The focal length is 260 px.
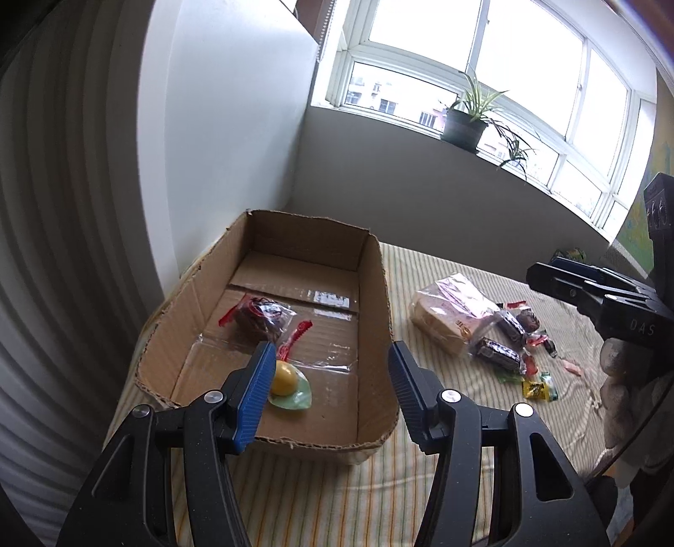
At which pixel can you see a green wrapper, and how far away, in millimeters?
(301, 398), 186 millimeters

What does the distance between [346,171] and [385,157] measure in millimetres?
128

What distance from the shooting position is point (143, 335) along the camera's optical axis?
195 millimetres

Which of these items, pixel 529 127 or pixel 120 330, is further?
pixel 529 127

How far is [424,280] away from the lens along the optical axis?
37.2cm

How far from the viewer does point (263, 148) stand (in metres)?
0.431

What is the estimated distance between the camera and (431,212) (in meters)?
0.793

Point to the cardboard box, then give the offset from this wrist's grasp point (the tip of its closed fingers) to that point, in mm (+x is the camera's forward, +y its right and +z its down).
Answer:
(378, 295), offset (113, 44, -20)

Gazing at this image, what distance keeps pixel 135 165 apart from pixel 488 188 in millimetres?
904

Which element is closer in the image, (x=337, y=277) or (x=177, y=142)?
(x=177, y=142)

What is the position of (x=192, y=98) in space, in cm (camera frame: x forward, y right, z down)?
(17.4, -13.2, -17.2)

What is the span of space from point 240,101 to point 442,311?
36.6 centimetres

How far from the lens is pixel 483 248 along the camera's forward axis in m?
0.843

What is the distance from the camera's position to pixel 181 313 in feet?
0.592

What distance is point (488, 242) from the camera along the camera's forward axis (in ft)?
2.715

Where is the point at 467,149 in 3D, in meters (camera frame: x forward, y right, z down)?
(0.665, 0.430, -0.411)

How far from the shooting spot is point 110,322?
0.850 ft

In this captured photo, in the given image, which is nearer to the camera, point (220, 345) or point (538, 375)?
point (220, 345)

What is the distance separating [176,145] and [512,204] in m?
0.961
